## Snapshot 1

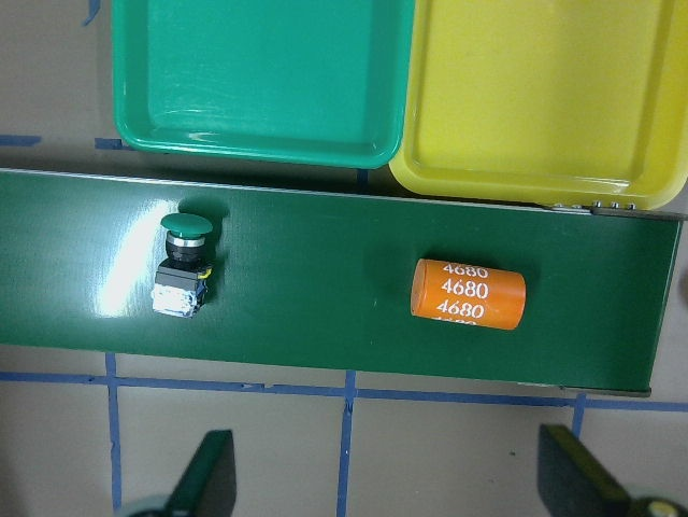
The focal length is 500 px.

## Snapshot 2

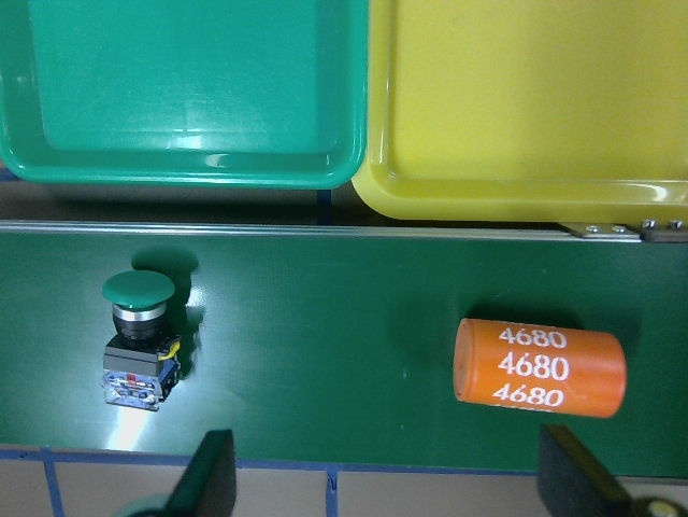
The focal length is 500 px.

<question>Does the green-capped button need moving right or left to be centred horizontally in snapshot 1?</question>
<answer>right</answer>
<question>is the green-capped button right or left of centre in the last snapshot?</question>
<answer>left</answer>
